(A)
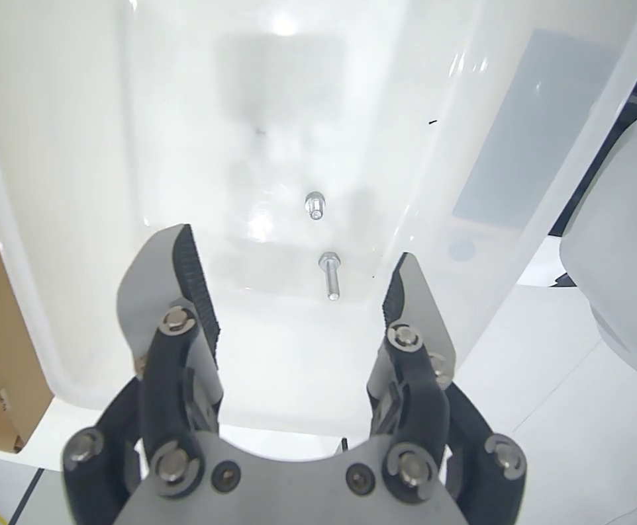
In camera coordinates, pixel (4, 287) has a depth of two hundred four millimetres.
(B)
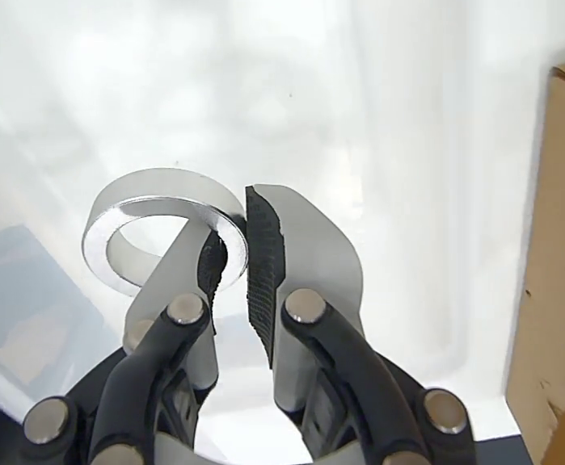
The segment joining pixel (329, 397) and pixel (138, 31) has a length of one hundred sixty-one millimetres.
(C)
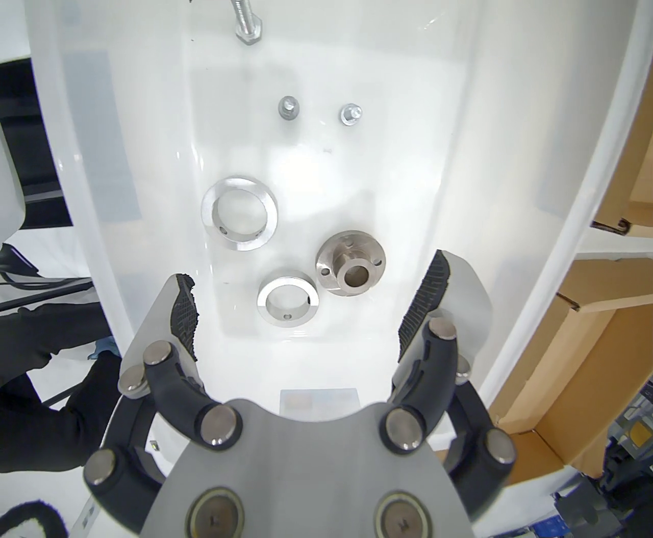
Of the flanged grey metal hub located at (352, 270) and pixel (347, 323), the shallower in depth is the flanged grey metal hub located at (352, 270).
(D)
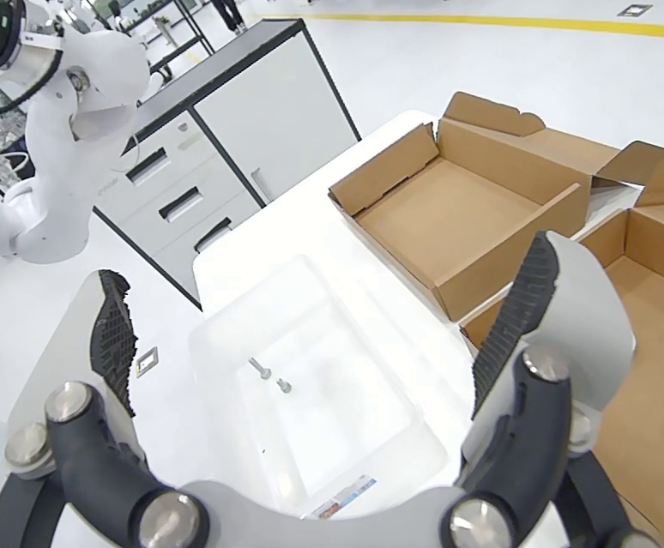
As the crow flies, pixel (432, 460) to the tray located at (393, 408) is seventy-one millimetres.
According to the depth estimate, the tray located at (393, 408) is four hundred sixty-six millimetres from the camera.
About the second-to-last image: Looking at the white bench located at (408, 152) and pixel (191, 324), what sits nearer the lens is pixel (191, 324).
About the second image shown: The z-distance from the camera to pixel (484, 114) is one hundred eighty-seven millimetres.
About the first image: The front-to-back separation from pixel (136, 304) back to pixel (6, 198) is ninety-three millimetres.
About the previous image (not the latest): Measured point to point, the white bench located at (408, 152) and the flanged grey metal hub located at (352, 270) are ninety-three millimetres apart.
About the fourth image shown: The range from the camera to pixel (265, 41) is one thousand eight millimetres.
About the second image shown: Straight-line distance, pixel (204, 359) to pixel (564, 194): one hundred ninety-three millimetres.
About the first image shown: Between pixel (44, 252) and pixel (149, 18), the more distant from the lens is pixel (44, 252).
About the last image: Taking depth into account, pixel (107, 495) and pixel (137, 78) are four hundred sixty-eight millimetres apart.
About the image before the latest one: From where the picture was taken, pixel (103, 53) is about one hundred twenty-nine millimetres away.
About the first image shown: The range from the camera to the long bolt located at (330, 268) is two hundred twenty-one millimetres.
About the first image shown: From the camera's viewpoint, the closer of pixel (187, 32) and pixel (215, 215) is pixel (187, 32).
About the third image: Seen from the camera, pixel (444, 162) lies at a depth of one hundred seventy-one millimetres.
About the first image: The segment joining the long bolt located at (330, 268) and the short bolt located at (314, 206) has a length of forty-six millimetres.
